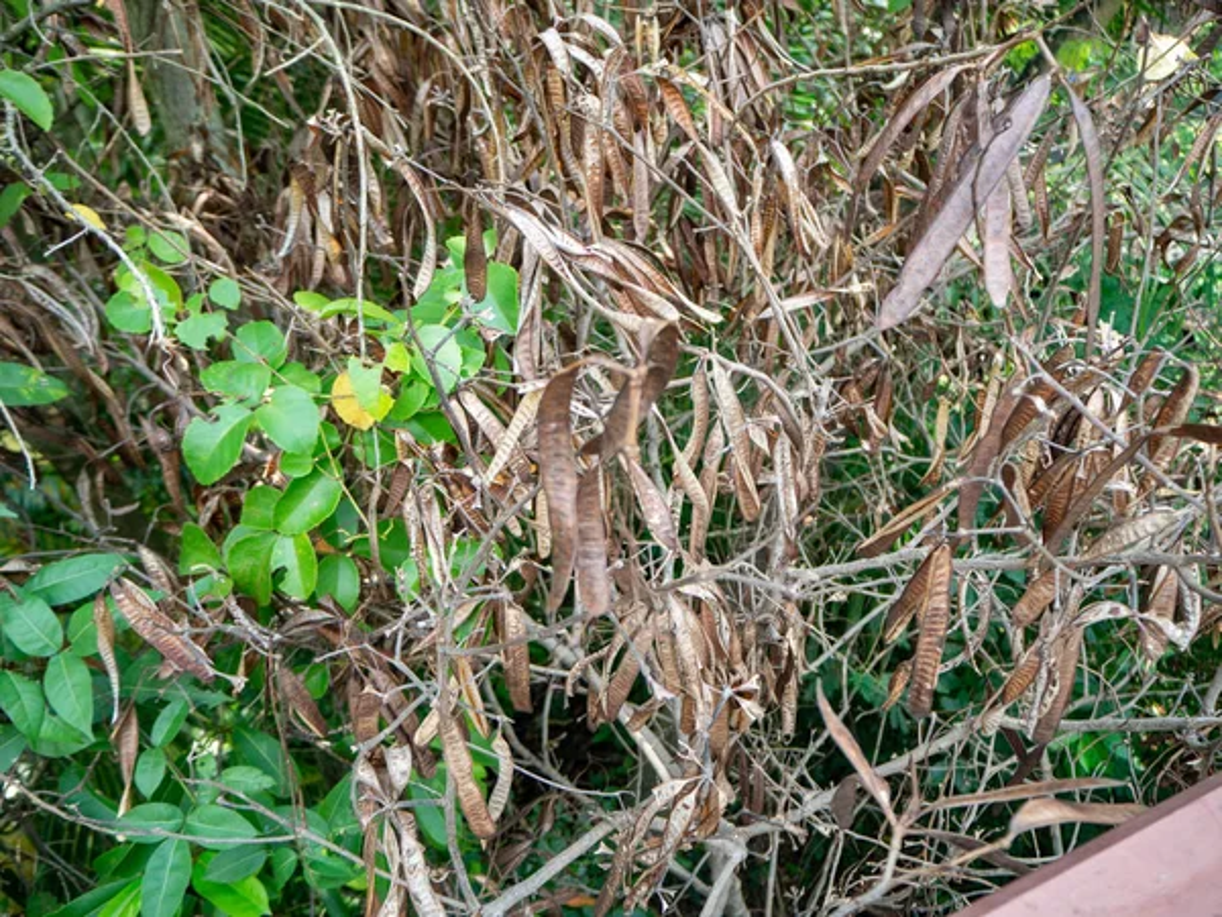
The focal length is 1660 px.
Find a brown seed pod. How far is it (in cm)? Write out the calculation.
Position in the image: (931, 634)
Edge pixels: (917, 716), (948, 545)
Span in the image = sqrt((948 - 917)**2 + (716 - 545)**2) = 174 px
Actual span ~ 10.6 cm
Distance = focal length * actual span / span in the image = 1660 * 10.6 / 174 = 101.1 cm
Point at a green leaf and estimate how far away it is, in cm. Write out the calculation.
Position in the image: (74, 577)
Edge pixels: (23, 589), (125, 561)
Span in the image = sqrt((125 - 23)**2 + (589 - 561)**2) = 106 px
Actual span ~ 7.8 cm
Distance = focal length * actual span / span in the image = 1660 * 7.8 / 106 = 122.2 cm
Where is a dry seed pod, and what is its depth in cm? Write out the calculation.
Position in the image: (559, 479)
Edge pixels: (559, 373), (559, 606)
Span in the image = 606 - 373 = 233 px
Actual span ~ 11.4 cm
Distance = focal length * actual span / span in the image = 1660 * 11.4 / 233 = 81.2 cm
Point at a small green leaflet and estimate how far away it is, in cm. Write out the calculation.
Position in the image: (216, 443)
Edge pixels: (196, 479), (241, 406)
Span in the image = sqrt((241 - 196)**2 + (479 - 406)**2) = 86 px
Actual span ~ 6.0 cm
Distance = focal length * actual span / span in the image = 1660 * 6.0 / 86 = 115.8 cm
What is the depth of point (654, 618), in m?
1.093
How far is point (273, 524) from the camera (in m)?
1.186
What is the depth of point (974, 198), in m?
0.887
